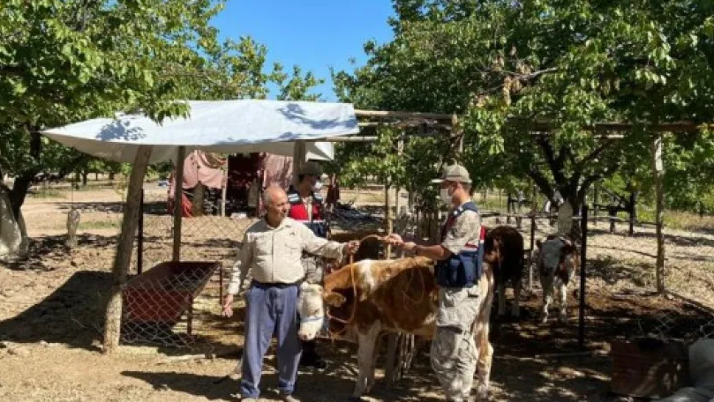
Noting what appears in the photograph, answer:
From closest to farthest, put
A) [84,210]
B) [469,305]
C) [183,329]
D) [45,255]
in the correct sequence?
[469,305] < [183,329] < [45,255] < [84,210]

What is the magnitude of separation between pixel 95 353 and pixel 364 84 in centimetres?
1026

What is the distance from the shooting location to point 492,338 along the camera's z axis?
343 inches

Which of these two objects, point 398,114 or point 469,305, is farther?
point 398,114

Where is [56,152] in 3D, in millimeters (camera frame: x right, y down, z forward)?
(-6278, -1006, 14931)

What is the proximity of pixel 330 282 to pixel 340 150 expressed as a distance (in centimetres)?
772

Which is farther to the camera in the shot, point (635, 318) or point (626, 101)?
point (635, 318)

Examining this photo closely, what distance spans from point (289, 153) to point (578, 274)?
577 cm

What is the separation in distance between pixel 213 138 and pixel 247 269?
1.89 m

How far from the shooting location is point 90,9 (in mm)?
7407

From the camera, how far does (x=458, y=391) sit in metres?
5.33

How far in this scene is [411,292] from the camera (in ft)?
19.5

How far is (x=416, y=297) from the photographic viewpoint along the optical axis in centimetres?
594

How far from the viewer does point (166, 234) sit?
19640mm

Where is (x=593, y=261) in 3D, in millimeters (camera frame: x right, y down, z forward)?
(5268, 1345, 15790)

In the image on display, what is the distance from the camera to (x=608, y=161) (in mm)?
13081

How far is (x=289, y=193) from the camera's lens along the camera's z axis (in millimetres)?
6936

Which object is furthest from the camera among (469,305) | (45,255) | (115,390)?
(45,255)

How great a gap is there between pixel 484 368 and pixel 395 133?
2735mm

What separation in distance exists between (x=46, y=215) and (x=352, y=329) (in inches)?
884

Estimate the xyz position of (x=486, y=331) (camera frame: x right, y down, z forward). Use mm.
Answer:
(1091, 1093, 5978)

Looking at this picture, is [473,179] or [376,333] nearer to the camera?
[376,333]

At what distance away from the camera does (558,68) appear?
20.8ft
